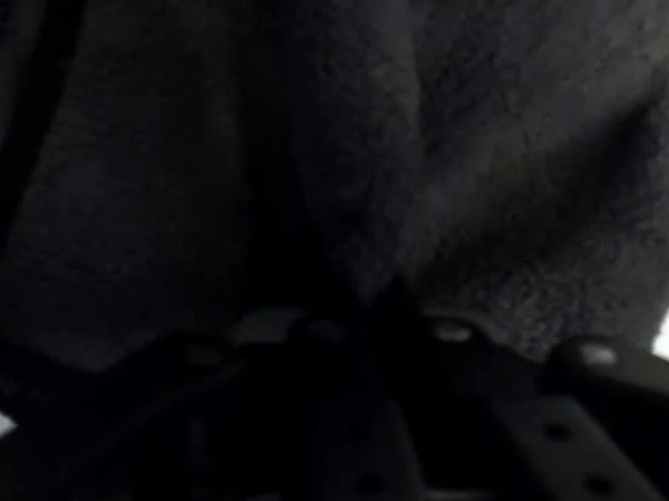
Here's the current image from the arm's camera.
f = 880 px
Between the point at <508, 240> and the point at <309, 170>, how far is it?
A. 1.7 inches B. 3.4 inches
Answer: A.
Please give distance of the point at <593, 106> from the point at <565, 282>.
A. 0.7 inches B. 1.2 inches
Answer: B.
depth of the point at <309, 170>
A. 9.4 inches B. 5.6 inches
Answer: B.
